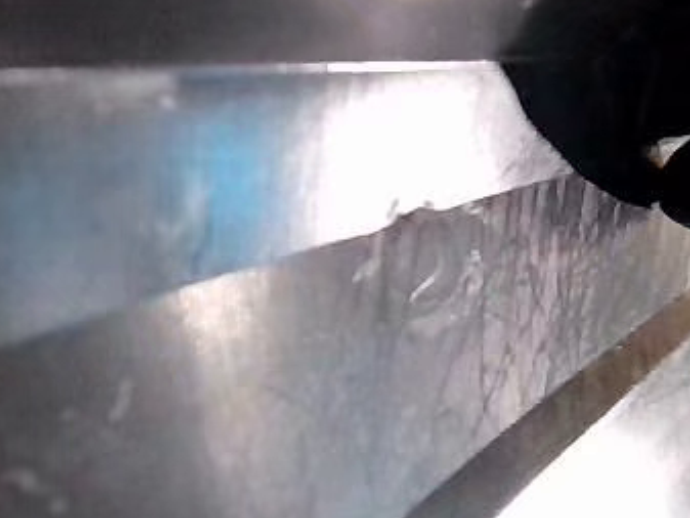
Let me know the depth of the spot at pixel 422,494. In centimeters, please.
8.4 centimeters
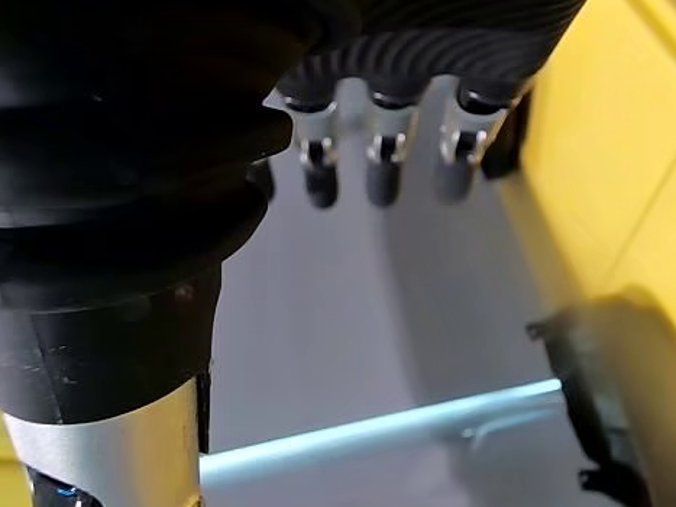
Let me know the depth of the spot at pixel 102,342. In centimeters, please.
6.4 centimeters
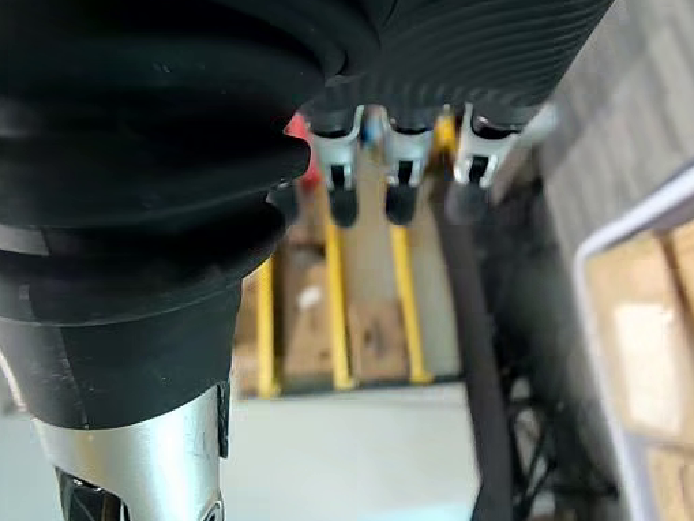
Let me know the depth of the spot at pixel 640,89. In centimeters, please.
97.0 centimeters
